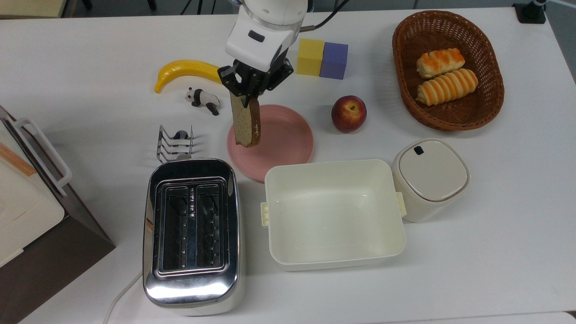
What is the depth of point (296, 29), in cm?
55.0
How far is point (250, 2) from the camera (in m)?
0.517
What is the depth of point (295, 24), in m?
0.536
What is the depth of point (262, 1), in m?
0.504
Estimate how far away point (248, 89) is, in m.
0.680
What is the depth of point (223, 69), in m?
0.640
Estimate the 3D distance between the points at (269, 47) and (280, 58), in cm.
7.7
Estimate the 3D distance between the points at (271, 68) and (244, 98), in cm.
11.8
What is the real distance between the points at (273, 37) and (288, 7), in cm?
4.2
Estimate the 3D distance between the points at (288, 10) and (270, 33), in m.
0.037
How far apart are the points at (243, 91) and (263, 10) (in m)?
0.197
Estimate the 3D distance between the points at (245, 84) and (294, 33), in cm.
15.1
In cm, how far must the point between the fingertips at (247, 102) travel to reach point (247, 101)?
2.1
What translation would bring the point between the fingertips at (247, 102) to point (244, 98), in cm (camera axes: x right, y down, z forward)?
-0.4, -0.2, -2.7
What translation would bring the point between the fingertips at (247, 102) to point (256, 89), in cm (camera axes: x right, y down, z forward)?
1.9, -1.7, -3.6
